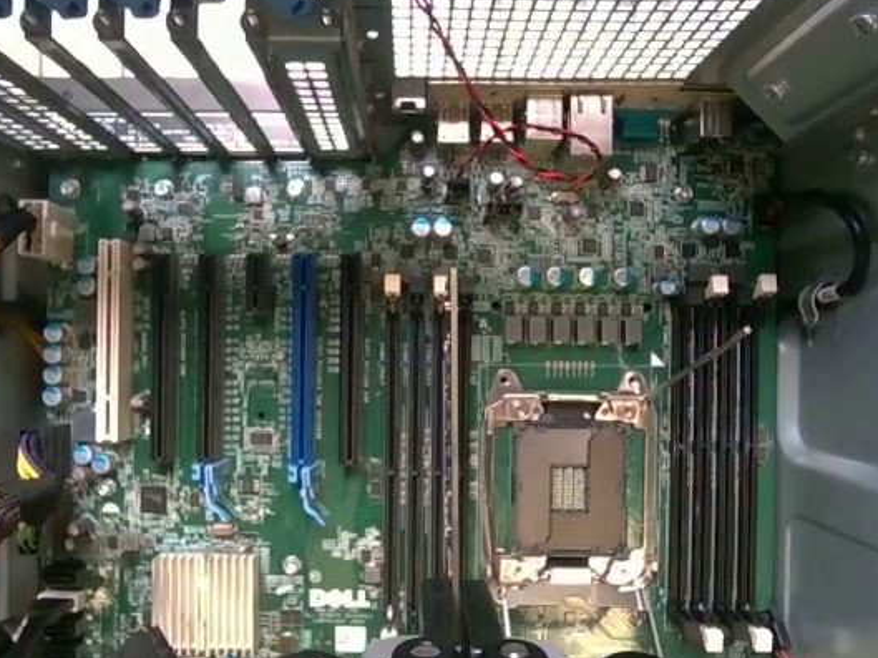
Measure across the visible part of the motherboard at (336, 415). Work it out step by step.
Real size ≈ 31.9 cm
Edge pixels: (48, 415), (772, 415)
Size in pixels = 772 − 48 = 724 px
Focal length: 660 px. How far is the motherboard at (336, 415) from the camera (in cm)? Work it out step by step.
Depth = focal length × real size / size in pixels = 660 × 31.9 / 724 = 29.1 cm
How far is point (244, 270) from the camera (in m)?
0.288
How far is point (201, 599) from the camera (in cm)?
28.2
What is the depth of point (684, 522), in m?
0.284
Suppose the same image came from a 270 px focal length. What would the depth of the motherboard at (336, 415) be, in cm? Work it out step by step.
Depth = focal length × real size / size in pixels = 270 × 31.9 / 724 = 11.9 cm
